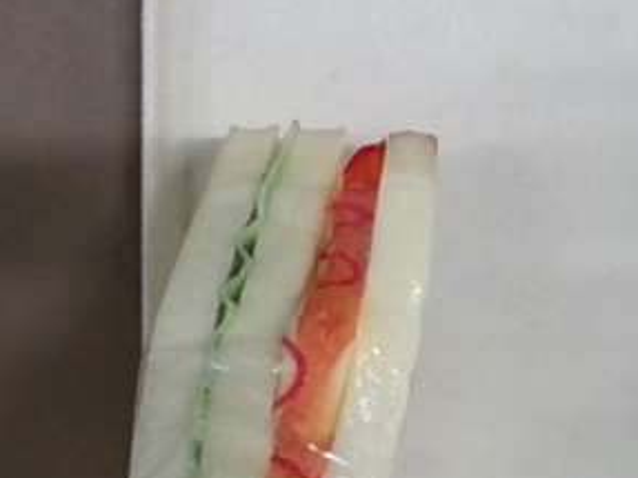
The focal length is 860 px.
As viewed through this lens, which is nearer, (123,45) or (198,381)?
(198,381)

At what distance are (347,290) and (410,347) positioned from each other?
1.4 centimetres

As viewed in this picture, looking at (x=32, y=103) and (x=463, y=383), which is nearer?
(x=32, y=103)

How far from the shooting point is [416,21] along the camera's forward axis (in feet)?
0.743

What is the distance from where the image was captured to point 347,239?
14.8 centimetres

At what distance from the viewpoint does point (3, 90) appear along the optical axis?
221mm

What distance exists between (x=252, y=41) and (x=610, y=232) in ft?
0.368

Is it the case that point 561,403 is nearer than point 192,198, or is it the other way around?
point 192,198

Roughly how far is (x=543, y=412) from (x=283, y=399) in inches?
5.49

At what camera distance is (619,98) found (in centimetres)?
23.5

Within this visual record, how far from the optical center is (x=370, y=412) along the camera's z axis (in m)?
0.134

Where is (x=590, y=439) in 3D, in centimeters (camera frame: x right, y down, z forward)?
(8.1, 6.0, 25.2)

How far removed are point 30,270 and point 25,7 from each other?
0.217 feet

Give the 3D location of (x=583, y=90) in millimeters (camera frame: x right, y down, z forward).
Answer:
(72, -41, 234)

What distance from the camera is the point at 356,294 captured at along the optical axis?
0.141 meters

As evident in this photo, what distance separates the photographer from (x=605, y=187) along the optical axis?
23.9 centimetres

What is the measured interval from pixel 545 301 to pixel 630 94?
2.43 inches

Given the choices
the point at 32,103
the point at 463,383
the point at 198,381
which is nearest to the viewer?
the point at 198,381

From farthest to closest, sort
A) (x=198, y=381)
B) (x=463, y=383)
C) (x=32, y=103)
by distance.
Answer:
(x=463, y=383)
(x=32, y=103)
(x=198, y=381)

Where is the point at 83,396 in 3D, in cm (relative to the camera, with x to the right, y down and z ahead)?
(-6.4, 4.3, 23.6)

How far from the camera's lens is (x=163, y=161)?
0.225 metres

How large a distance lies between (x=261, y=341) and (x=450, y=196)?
0.111 m

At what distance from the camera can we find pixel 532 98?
0.233 metres
